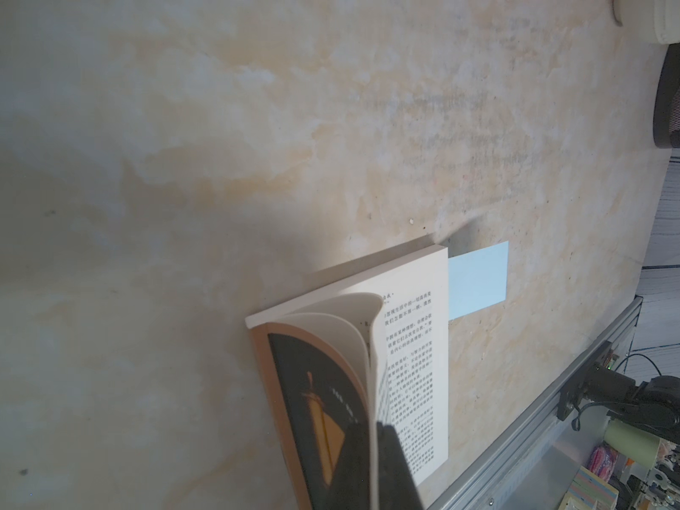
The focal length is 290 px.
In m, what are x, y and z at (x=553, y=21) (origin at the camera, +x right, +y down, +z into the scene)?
(0.179, -0.182, 0.232)

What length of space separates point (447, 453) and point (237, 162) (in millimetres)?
321

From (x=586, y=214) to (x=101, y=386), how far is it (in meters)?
0.486

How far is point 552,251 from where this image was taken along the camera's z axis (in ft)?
1.051

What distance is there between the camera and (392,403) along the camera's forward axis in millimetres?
215

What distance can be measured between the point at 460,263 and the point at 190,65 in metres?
0.211

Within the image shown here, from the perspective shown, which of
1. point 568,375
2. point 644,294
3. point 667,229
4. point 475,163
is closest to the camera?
point 475,163

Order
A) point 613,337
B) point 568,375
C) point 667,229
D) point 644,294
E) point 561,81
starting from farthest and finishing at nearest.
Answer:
1. point 644,294
2. point 667,229
3. point 613,337
4. point 568,375
5. point 561,81

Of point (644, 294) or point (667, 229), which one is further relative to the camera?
point (644, 294)

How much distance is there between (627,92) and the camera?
0.336 metres

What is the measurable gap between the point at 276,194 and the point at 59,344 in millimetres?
103

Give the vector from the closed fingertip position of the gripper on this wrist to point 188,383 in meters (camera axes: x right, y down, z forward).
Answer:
(-0.081, 0.006, 0.051)

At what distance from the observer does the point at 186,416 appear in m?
0.147

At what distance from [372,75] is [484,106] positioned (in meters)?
0.104

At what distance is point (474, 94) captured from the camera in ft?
0.666

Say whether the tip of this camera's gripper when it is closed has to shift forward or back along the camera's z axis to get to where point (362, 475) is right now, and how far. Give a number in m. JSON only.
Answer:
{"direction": "back", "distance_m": 0.027}

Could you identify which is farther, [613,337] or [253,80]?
[613,337]

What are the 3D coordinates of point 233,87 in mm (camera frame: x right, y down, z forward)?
(-45, -68, 129)

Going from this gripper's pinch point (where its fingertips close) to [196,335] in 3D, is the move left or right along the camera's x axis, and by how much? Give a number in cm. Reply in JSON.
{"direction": "left", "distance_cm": 7.5}

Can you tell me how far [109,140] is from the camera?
11.3 centimetres

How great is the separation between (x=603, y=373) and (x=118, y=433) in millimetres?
650

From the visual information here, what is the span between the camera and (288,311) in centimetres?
15.8

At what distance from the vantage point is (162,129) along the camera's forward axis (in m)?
0.120

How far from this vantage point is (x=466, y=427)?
303mm

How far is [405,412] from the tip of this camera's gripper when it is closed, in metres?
0.159

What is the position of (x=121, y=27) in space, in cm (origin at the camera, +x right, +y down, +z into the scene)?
(-7.7, -7.5, 10.8)

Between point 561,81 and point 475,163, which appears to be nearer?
point 475,163
